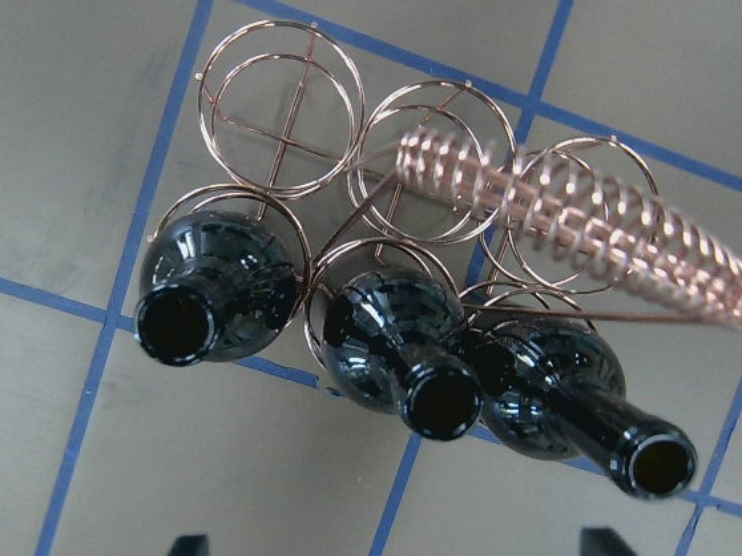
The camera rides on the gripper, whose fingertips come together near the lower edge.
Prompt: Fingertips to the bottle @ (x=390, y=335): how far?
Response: 11.5 centimetres.

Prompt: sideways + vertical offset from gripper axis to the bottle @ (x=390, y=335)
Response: Right by 0.7 centimetres; up by 4.2 centimetres.

